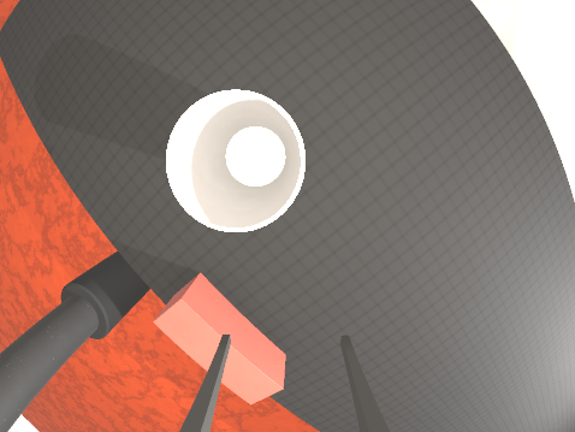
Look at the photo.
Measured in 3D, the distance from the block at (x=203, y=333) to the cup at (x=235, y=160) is 17.2 centimetres.
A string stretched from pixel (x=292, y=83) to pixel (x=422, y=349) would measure 35.5 centimetres.
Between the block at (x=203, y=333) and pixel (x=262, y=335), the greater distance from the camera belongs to pixel (x=262, y=335).
